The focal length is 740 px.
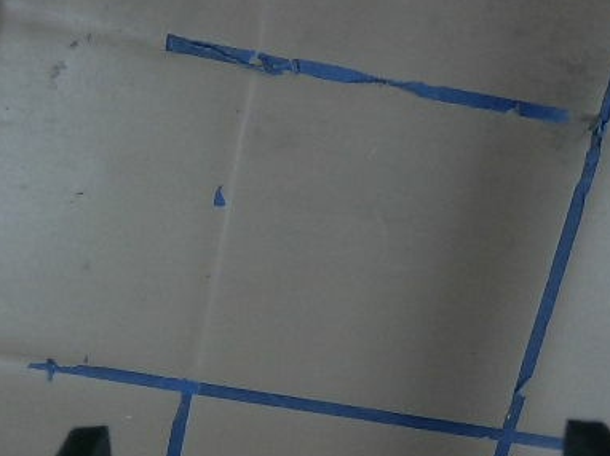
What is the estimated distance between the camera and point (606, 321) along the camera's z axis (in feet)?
1.779

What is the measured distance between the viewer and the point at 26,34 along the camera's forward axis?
456mm

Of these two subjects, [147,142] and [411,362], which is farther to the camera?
[411,362]

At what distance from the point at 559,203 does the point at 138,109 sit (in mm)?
290

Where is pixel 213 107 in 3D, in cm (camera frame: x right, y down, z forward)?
(-6.0, -7.8, 47.7)

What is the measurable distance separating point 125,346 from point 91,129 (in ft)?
0.513

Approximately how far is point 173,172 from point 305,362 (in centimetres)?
16.6

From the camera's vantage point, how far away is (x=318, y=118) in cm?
48.4

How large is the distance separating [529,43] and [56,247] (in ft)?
1.117

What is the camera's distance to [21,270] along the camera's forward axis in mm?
505

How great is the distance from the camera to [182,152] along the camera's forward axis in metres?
0.485

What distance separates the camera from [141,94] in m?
0.472

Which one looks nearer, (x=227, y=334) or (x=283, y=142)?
(x=283, y=142)

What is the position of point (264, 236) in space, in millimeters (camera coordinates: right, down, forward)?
(-28, 6, 507)

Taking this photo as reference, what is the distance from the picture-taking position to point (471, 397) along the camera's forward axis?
556 millimetres

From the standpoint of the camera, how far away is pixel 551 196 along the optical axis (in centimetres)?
51.0

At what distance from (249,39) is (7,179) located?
18.6 centimetres

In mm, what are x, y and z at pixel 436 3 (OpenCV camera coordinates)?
(83, -141, 462)

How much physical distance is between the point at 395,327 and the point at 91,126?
0.251 meters

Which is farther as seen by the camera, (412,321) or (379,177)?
(412,321)

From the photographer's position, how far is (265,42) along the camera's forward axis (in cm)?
46.6
